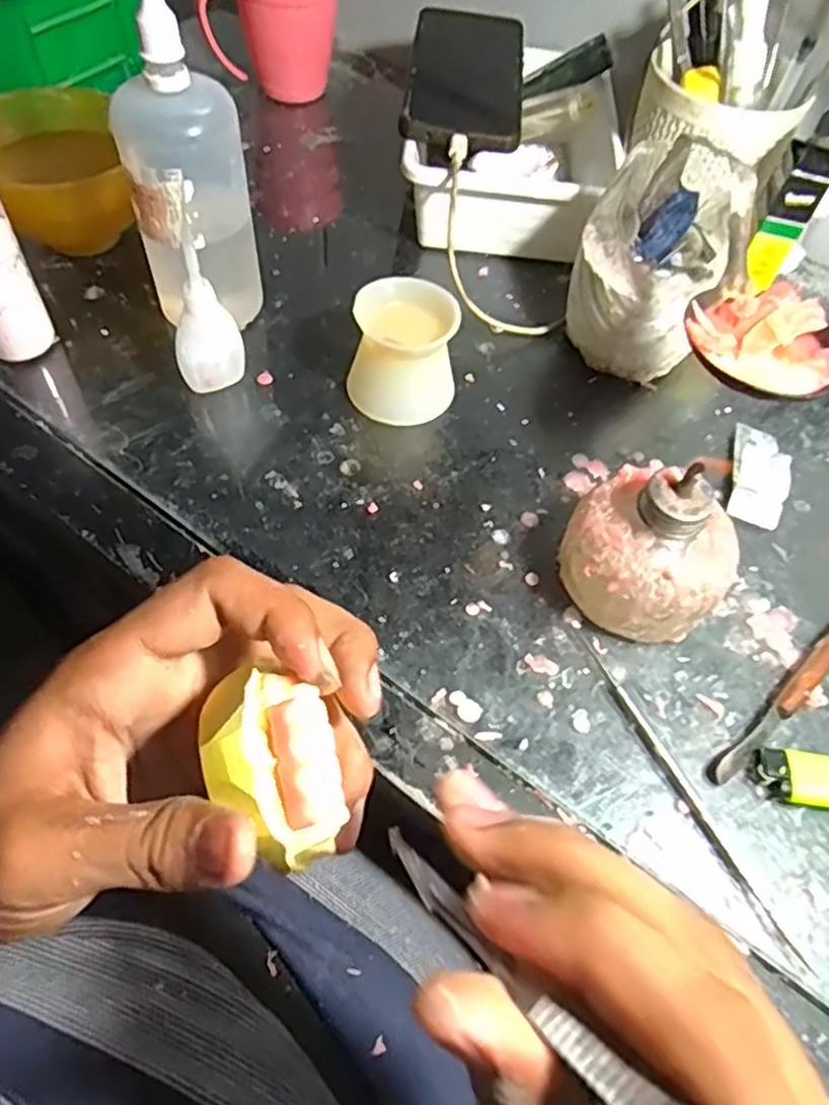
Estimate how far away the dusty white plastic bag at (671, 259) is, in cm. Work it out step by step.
Endpoints: (701, 140), (601, 372)
True size: about 14.5 cm
Apparent size = sqrt((701 - 601)^2 + (372 - 140)^2) = 253 px
Focal length: about 710 px
Distance = focal length * true size / apparent size = 710 * 14.5 / 253 = 40.7 cm
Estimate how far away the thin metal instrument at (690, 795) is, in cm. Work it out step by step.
Endpoints: (580, 632), (807, 971)
True size: about 17.4 cm
Apparent size = sqrt((807 - 580)^2 + (971 - 632)^2) = 408 px
Distance = focal length * true size / apparent size = 710 * 17.4 / 408 = 30.3 cm
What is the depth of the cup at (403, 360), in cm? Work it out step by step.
Endpoints: (403, 276), (403, 427)
True size: about 8.4 cm
Apparent size = 427 - 276 = 151 px
Distance = focal length * true size / apparent size = 710 * 8.4 / 151 = 39.5 cm
